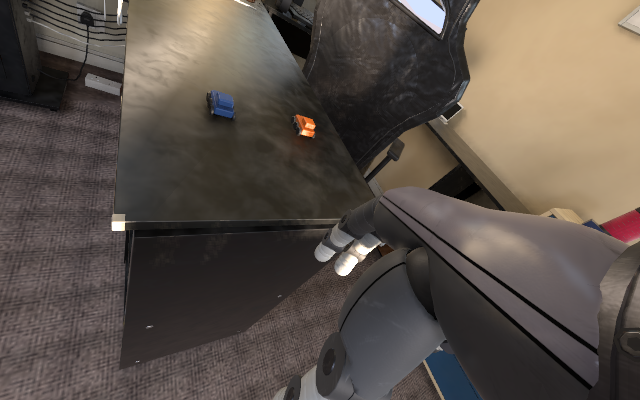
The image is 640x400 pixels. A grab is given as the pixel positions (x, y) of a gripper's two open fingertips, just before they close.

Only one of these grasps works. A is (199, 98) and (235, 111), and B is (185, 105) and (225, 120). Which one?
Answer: A

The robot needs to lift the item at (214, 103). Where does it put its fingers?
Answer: [[203, 104], [237, 113]]

